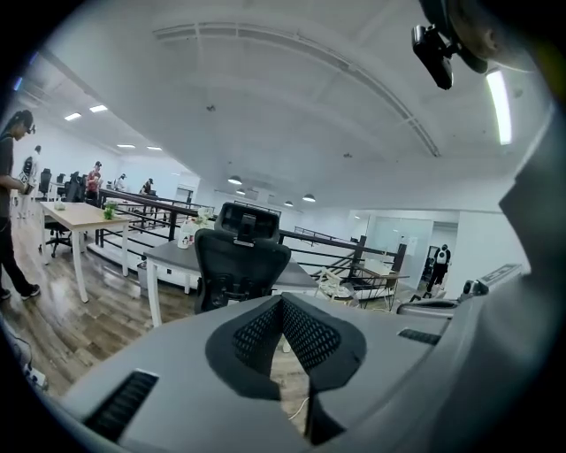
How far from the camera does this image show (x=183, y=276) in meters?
1.463

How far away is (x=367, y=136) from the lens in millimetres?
2391

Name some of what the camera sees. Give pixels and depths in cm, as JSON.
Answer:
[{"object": "chair", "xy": [240, 266], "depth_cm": 68.8}]

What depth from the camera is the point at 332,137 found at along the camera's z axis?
2.736 m

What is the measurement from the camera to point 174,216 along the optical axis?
134.3 centimetres

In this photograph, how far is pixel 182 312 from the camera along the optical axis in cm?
100.5

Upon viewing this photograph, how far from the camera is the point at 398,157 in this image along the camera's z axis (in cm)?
258.8

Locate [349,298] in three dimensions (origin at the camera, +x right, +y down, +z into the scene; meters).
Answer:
(0.785, 0.857, 1.361)

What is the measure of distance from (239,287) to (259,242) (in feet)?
1.149

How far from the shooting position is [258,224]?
2.133ft

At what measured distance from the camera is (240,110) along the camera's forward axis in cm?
230.8

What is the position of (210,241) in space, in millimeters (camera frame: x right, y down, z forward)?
(-349, 74, 599)

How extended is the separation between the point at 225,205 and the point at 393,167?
426.7 centimetres

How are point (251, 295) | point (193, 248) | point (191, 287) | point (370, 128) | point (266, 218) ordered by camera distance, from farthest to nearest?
point (370, 128)
point (191, 287)
point (193, 248)
point (251, 295)
point (266, 218)

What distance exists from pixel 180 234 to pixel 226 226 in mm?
537

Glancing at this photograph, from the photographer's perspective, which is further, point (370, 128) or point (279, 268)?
point (370, 128)

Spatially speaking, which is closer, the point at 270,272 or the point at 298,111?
the point at 270,272

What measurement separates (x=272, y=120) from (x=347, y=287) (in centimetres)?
357.8
